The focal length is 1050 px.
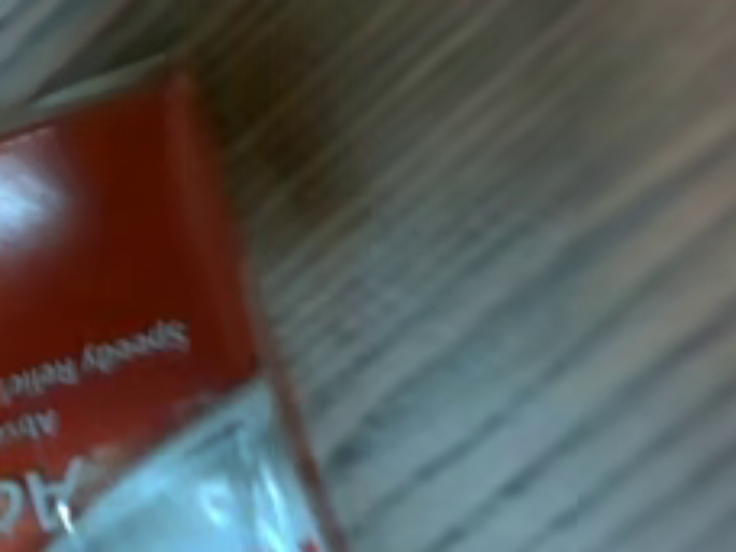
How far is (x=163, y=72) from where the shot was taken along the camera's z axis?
10.6cm

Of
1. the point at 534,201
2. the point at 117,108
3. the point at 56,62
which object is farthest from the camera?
the point at 534,201

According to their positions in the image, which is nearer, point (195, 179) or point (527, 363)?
point (195, 179)

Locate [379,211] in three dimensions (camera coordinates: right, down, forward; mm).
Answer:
(1, -9, 146)

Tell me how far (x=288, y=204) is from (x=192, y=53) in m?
0.02

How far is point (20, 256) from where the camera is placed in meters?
0.10

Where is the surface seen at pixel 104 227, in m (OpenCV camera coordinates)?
(-0.027, -0.005, 0.105)

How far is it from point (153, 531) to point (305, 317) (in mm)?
42

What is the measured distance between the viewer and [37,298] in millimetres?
106

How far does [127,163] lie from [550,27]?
6.3 cm

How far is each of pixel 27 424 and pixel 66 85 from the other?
0.05m

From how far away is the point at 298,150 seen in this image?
14.0 centimetres

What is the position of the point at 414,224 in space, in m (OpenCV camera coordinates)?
(0.006, -0.007, 0.147)

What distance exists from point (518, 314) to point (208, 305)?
5.8 centimetres

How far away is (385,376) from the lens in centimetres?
15.4

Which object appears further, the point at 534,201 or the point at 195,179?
the point at 534,201

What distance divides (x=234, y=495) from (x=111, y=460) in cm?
1.5

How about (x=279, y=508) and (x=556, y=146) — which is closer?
(x=279, y=508)

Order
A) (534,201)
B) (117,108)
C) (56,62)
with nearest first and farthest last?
(117,108), (56,62), (534,201)

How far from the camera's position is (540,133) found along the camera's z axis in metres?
0.15

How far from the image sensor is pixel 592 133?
0.488 ft

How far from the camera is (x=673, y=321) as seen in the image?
0.16m

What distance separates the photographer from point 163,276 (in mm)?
108
